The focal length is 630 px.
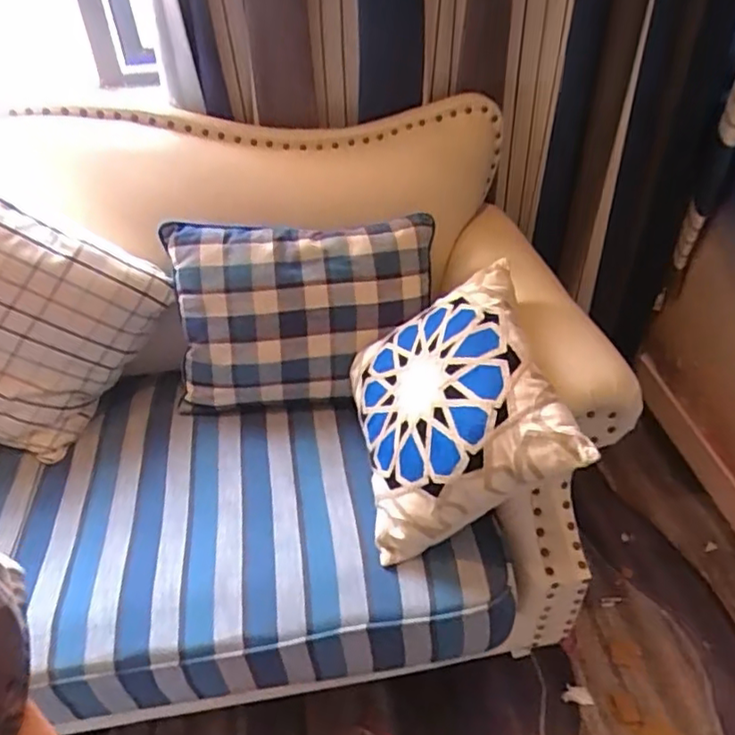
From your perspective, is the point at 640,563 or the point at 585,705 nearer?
the point at 585,705

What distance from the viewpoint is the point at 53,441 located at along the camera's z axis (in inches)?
47.23

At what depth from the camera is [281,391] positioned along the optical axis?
120.0 centimetres

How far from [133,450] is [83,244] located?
1.326 feet

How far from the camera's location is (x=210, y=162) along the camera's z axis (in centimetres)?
128.2

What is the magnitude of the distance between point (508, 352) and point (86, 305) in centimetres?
73.2

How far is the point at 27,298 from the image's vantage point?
1078mm

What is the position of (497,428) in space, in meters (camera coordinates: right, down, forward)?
(0.182, 0.086, 0.889)

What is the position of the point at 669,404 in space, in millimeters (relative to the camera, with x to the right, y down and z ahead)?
(786, 96, 1648)

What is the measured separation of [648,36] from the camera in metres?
1.603

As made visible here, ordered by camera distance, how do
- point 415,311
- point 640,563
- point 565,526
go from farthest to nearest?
point 640,563
point 415,311
point 565,526

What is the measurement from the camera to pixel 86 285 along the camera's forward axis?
1108mm

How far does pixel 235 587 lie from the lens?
1017 mm

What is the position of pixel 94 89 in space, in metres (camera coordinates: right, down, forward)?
(-0.589, -0.598, 1.362)

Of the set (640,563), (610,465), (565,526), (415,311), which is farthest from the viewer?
(610,465)

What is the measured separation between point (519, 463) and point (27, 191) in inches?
41.94

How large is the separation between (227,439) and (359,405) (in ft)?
0.863

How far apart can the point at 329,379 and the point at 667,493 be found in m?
0.979

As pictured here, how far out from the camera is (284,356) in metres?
1.175

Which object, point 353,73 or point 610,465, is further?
point 610,465

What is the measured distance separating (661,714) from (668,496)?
562 mm

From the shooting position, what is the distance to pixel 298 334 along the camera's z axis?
1.174 metres

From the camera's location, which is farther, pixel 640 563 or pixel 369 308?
pixel 640 563
